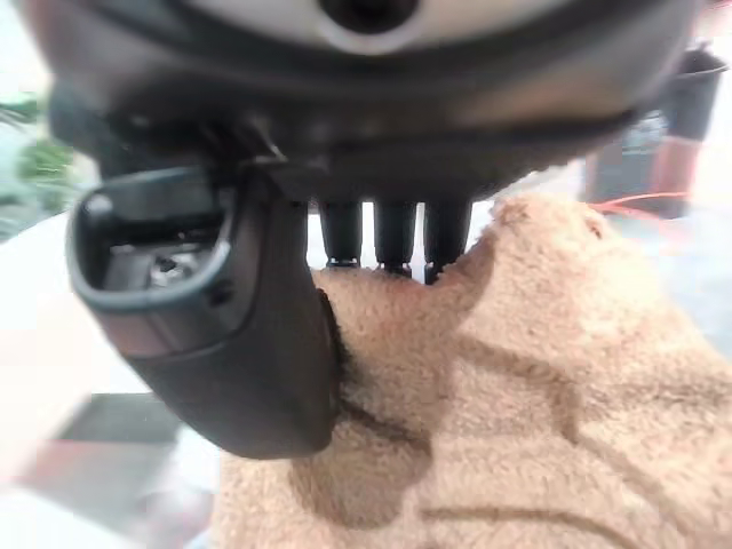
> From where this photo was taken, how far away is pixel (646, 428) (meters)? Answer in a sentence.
The estimated depth of pixel (646, 428) from the camera is 0.079 meters.
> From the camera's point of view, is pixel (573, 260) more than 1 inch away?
yes
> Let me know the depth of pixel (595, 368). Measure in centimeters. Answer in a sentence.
From where the picture was taken, pixel (595, 368) is about 8.0 centimeters away.
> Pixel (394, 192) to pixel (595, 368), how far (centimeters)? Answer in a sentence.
Taking depth into account, pixel (394, 192) and pixel (595, 368) are 6.2 centimeters apart.
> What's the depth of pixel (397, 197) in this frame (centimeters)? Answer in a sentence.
The z-distance from the camera to pixel (397, 197) is 7.0 centimeters.
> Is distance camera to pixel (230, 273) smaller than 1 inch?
no
